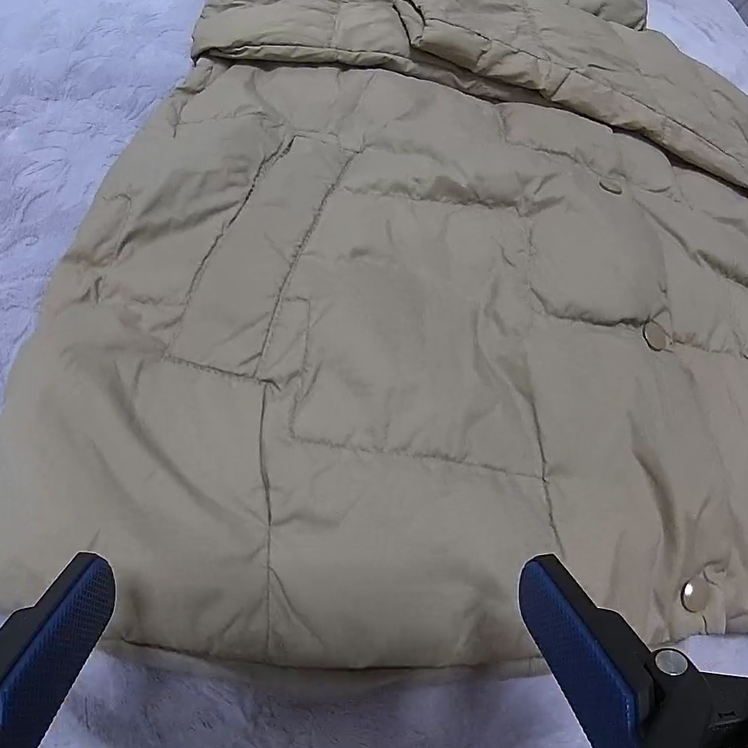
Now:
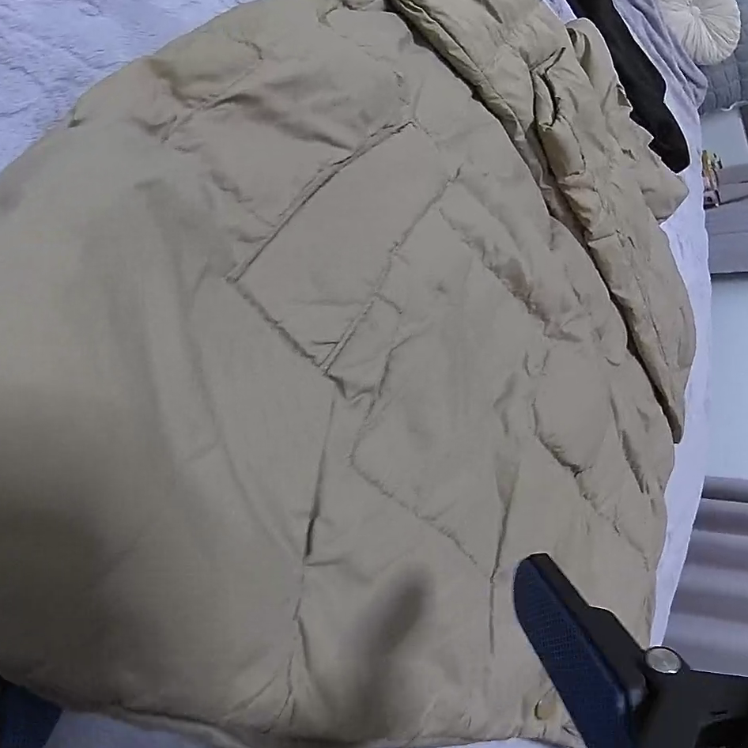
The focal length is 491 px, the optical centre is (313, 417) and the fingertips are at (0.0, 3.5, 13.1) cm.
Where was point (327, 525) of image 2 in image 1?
[278, 491]
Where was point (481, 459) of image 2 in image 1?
[456, 373]
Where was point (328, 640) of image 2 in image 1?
[299, 580]
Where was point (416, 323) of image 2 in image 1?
[326, 299]
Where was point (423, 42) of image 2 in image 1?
[272, 65]
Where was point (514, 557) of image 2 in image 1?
[567, 447]
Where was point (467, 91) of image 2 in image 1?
[334, 70]
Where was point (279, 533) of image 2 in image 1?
[241, 510]
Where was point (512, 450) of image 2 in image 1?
[513, 344]
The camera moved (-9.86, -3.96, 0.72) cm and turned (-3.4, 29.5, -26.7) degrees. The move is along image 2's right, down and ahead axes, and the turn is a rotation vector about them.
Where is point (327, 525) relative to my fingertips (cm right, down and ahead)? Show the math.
Same point in image 1: (278, 491)
Lens distortion: small
Without the rotation = (278, 491) rotated by (3.4, -29.5, 26.7) degrees = (-33, 379)
Disparity in x = -33 - 327 = -360 px
Pixels from centre = -33 - 313 = -346 px
Depth = (focal length × move right - pixels from centre × move ahead) / disparity = (491 × (-9.86) - (-346) × 0.72) / (-360) = (-4841.26 - (-249.12)) / (-360) = -4592.14 / (-360) = 12.8 cm
Right of the camera = (x - centre x) × depth / focal length = (327 - 313) × 12.8 / 491 = 0.4 cm
Down from the camera = (y - centre y) × depth / focal length = (525 - 417) × 12.8 / 491 = 2.8 cm
Offset = (right, down, depth) - fingertips = (0.4, 2.8, 12.8) - (0.0, 3.5, 13.1) = (0.4, -0.7, -0.3) cm
Between the fingers? yes
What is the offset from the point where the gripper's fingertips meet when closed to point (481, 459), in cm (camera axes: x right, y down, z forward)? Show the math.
Same point in image 1: (456, 373)
Lens distortion: small
Without the rotation = (456, 373) rotated by (3.4, -29.5, 26.7) degrees = (218, 355)
Disparity in x = 218 - 481 = -263 px
Pixels from centre = 218 - 313 = -95 px
Depth = (focal length × move right - pixels from centre × move ahead) / disparity = (491 × (-9.86) - (-95) × 0.72) / (-263) = (-4841.26 - (-68.4)) / (-263) = -4772.86 / (-263) = 18.1 cm
Right of the camera ≈ 6.5 cm
Down from the camera ≈ 1.6 cm
Offset = (right, down, depth) - fingertips = (6.5, 1.6, 18.1) - (0.0, 3.5, 13.1) = (6.5, -1.9, 5.0) cm
Between the fingers? no
